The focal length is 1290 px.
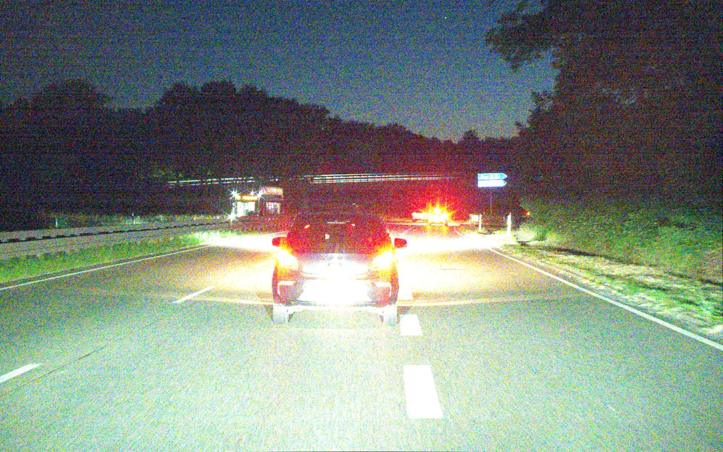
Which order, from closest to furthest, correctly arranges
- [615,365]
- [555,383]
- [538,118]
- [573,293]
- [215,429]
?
[215,429], [555,383], [615,365], [573,293], [538,118]

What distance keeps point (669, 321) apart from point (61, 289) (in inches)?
438

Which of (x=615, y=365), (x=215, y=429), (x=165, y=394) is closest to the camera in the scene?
(x=215, y=429)

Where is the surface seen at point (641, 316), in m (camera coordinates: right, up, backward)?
(4.02, -1.35, -18.34)

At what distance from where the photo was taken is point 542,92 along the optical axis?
63249 millimetres

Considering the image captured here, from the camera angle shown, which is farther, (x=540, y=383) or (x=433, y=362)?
(x=433, y=362)

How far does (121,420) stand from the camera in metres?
9.25

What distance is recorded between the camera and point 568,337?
15.6 meters

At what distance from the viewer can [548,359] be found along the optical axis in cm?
1331

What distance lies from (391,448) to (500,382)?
337 centimetres

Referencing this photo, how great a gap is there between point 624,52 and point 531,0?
657 inches

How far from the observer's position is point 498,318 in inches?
714

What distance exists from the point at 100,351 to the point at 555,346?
503cm

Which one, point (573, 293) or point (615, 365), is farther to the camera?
point (573, 293)

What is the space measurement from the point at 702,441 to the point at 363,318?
7.41 m

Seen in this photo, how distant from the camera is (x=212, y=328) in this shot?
16.4 m

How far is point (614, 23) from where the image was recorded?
119ft

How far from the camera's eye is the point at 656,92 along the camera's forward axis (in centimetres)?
3860

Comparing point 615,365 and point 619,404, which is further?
point 615,365

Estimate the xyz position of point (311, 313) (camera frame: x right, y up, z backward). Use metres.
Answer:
(-0.56, -1.09, -15.25)

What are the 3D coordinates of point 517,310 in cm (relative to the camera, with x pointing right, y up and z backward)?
(240, -134, -1953)

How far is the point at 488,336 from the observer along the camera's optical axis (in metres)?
15.7

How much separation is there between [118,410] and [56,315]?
8.43 m
